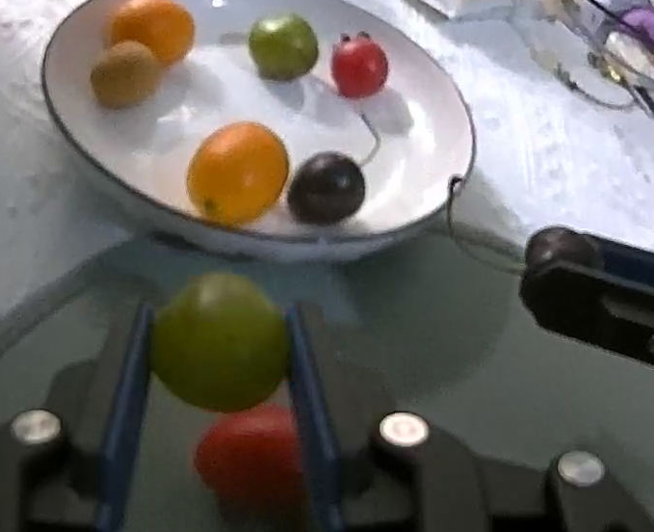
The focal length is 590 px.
How do the green fruit at (x=218, y=340) and the spot at pixel (x=651, y=110) compare, which is closer to the camera?
=> I'd say the green fruit at (x=218, y=340).
For this photo, is the spot at pixel (x=558, y=368) or the spot at pixel (x=65, y=477) closer to the camera?
=> Looks like the spot at pixel (x=65, y=477).
Determine whether the spot at pixel (x=133, y=88) or the spot at pixel (x=115, y=456) is closer to the camera.
=> The spot at pixel (x=115, y=456) sits closer.
What distance separates the spot at pixel (x=347, y=262) from the camera? Answer in meters. No need to be exact.
=> It's about 0.22 meters away.
i need the depth for the spot at pixel (x=497, y=423)
Answer in meters. No need to be exact.
=> About 0.19 meters.
what's the real distance the green fruit at (x=218, y=340) to the spot at pixel (x=115, y=456)
Answer in meters. No need to be exact.
=> About 0.04 meters.
